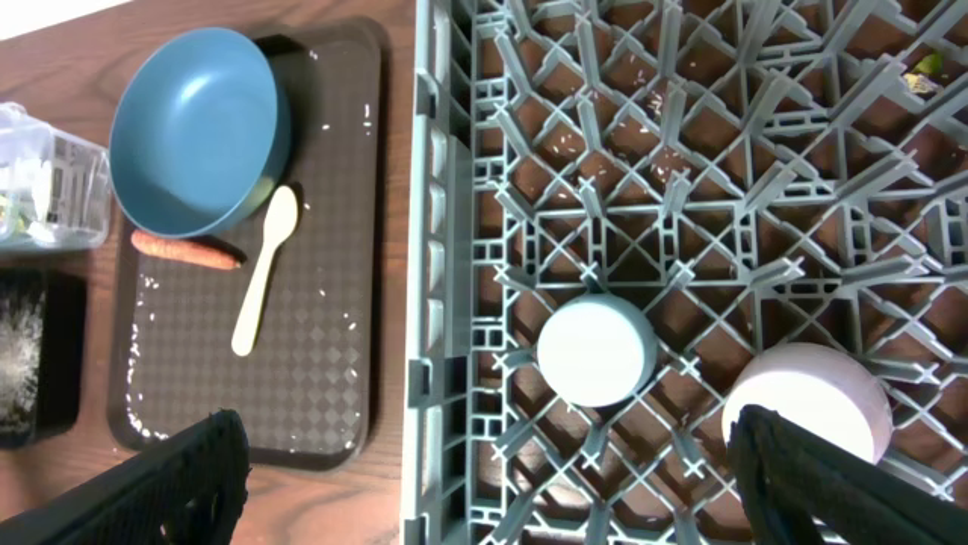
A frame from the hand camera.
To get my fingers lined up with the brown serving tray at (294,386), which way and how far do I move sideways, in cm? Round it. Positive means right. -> -17
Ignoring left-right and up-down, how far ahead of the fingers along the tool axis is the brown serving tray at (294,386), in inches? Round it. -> 11
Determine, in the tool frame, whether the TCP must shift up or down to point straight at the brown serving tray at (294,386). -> down
